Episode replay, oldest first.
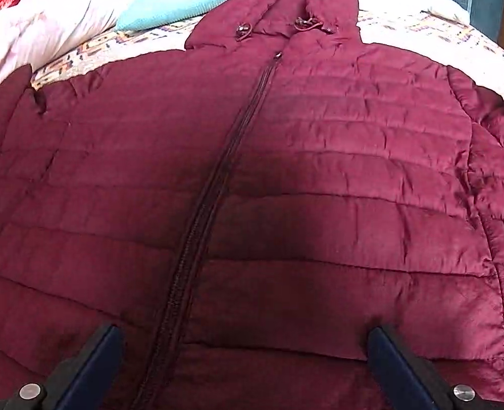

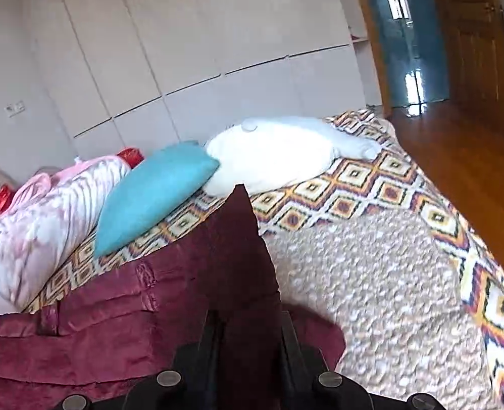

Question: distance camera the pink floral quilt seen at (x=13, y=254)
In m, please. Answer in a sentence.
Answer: The estimated depth of the pink floral quilt seen at (x=13, y=254) from the camera is 0.701 m.

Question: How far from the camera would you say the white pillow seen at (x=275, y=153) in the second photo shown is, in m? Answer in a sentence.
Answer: The estimated depth of the white pillow seen at (x=275, y=153) in the second photo shown from the camera is 0.809 m.

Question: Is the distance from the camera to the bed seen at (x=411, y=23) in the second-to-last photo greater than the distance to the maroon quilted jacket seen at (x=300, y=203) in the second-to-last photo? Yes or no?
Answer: Yes

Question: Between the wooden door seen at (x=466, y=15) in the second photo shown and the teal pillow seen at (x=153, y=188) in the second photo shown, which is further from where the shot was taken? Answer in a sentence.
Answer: Between the teal pillow seen at (x=153, y=188) in the second photo shown and the wooden door seen at (x=466, y=15) in the second photo shown, the more distant from the lens is the wooden door.

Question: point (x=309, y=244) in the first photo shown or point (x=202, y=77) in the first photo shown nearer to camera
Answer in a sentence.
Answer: In the depth comparison of point (x=309, y=244) in the first photo shown and point (x=202, y=77) in the first photo shown, the closer one is point (x=309, y=244) in the first photo shown.

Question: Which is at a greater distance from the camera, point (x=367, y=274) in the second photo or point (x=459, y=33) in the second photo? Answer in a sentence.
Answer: Given point (x=367, y=274) in the second photo and point (x=459, y=33) in the second photo, the farther one from the lens is point (x=459, y=33) in the second photo.

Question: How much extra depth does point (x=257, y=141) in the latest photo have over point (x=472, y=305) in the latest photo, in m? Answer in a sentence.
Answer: How much farther point (x=257, y=141) in the latest photo is than point (x=472, y=305) in the latest photo from the camera: 0.470 m.

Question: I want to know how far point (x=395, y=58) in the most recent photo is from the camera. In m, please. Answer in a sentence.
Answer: The camera sees point (x=395, y=58) in the most recent photo at a depth of 2.403 m.

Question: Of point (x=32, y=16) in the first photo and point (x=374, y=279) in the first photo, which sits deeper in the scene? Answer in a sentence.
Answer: Comparing point (x=32, y=16) in the first photo with point (x=374, y=279) in the first photo, the object at greater depth is point (x=32, y=16) in the first photo.

